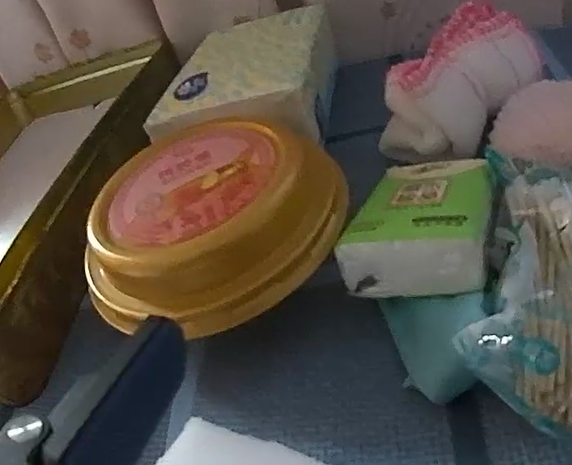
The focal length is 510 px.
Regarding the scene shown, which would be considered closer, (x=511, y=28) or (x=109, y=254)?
(x=109, y=254)

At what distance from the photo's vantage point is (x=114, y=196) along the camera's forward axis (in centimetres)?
21.4

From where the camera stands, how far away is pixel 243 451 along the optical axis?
0.448ft

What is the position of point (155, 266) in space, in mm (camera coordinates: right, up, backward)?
(-46, -12, -173)

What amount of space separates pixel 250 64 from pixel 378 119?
8.2 centimetres

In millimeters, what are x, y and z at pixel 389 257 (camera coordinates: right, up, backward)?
(34, -9, -166)

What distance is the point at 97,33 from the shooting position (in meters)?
0.374

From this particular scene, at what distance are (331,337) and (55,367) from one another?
0.453ft

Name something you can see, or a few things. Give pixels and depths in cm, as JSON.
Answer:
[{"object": "tissue packs", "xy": [417, 240], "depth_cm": 15.9}]

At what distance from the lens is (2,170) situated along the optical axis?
402 millimetres

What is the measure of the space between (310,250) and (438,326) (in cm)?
5.2

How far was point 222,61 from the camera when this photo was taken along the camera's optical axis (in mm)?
291

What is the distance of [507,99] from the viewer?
0.759 ft

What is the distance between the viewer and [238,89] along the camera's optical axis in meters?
0.253

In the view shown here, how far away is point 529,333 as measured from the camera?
131 millimetres

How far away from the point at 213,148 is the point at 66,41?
0.850 feet

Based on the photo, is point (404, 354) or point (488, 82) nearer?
point (404, 354)

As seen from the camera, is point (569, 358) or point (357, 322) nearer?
point (569, 358)
